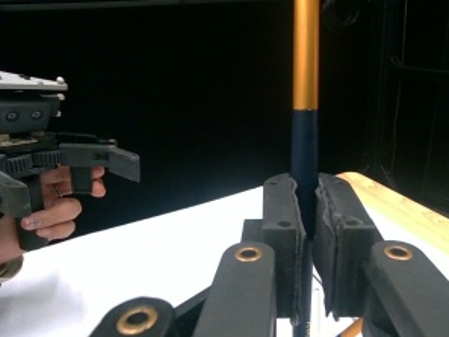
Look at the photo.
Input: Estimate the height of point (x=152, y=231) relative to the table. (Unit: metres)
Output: 0.000 meters.
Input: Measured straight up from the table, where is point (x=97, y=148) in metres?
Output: 0.175 meters.
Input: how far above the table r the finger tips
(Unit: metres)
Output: 0.226 meters.
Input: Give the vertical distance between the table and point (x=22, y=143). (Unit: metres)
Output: 0.191 meters.
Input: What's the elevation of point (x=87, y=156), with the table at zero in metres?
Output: 0.169 meters.
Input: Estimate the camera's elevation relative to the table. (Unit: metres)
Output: 0.281 meters.
